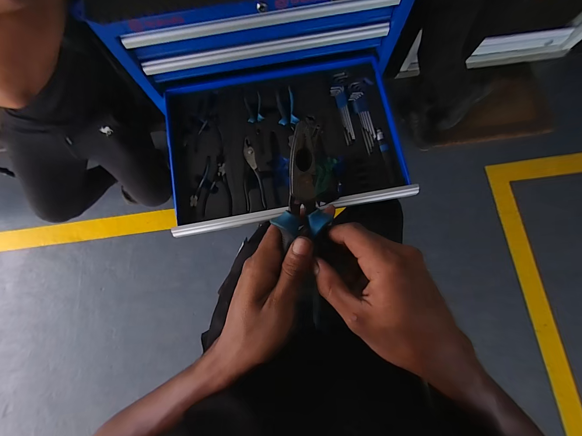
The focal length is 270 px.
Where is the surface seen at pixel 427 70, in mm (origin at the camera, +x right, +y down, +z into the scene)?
(664, -717, 1293)

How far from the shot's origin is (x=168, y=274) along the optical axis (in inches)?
52.17

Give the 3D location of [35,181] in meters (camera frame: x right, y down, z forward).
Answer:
(-0.942, -0.135, 0.980)

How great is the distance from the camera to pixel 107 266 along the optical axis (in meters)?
1.357

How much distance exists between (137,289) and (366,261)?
4.660 ft

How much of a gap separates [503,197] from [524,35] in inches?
36.18

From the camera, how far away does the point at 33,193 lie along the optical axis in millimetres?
992

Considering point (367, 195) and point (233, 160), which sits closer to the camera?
point (367, 195)

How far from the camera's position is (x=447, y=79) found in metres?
1.201

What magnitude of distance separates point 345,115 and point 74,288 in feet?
4.937

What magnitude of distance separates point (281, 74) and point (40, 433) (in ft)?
6.032

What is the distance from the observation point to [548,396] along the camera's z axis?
1309mm

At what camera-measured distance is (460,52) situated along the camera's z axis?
3.585ft

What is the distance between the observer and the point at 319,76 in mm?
758

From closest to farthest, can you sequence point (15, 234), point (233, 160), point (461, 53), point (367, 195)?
point (367, 195)
point (233, 160)
point (461, 53)
point (15, 234)

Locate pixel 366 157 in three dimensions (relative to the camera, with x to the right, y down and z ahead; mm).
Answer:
(201, -159, 703)

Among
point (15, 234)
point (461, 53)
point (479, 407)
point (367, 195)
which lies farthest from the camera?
point (15, 234)

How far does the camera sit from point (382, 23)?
2.124 ft

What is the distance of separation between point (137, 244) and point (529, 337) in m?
2.042

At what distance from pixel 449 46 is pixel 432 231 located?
3.541 feet

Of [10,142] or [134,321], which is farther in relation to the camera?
[134,321]

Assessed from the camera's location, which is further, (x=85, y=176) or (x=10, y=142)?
(x=85, y=176)

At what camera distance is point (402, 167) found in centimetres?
67.7
